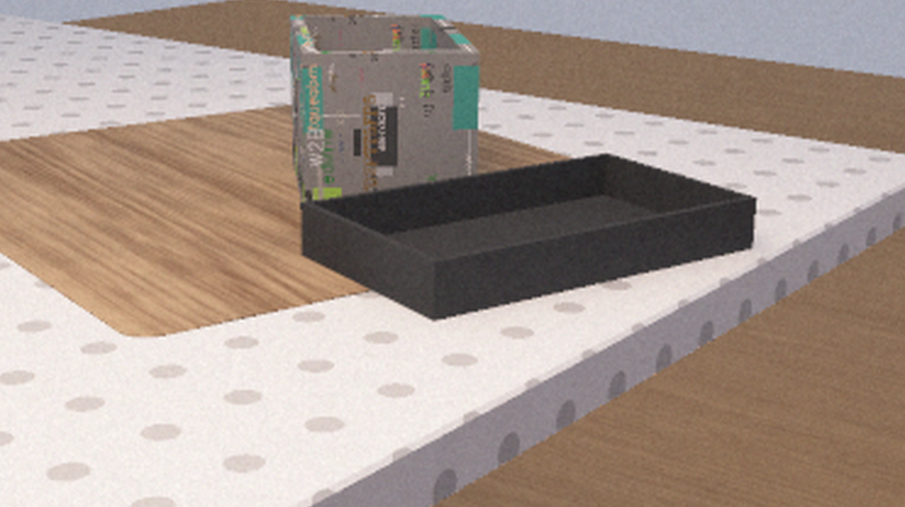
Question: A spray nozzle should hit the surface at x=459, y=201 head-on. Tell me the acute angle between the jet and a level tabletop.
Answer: 0°.

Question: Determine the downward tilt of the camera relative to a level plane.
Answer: 17°.

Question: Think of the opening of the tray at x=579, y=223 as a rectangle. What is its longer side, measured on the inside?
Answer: 183 mm.

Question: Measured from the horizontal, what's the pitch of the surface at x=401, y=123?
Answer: 90°.

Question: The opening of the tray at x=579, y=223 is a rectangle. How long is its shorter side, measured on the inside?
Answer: 102 mm.

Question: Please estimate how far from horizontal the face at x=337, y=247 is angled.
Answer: 90°.

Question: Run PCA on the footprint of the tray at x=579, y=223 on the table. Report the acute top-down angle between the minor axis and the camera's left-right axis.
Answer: 54°.

